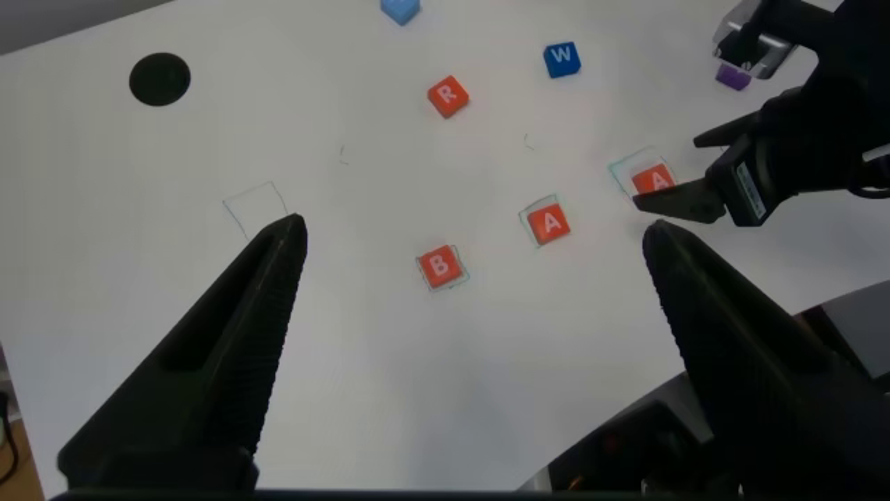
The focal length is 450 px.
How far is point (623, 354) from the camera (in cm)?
42.0
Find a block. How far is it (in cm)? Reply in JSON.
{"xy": [561, 54], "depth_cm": 45.9}
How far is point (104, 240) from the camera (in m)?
0.411
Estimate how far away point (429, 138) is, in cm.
44.9
